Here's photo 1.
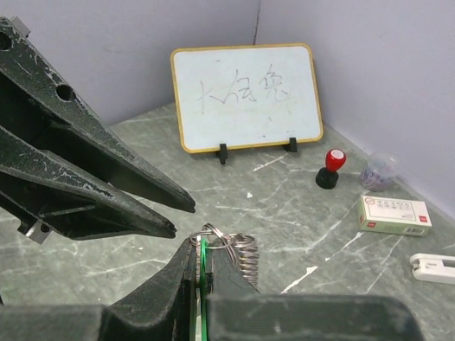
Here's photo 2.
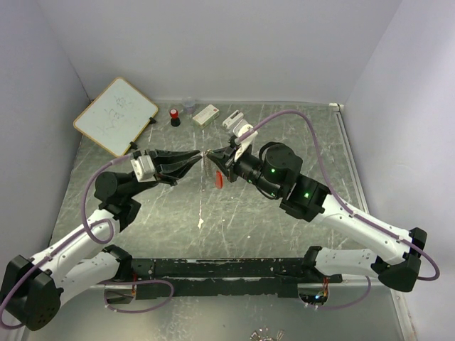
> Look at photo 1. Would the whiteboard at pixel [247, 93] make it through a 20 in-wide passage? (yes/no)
yes
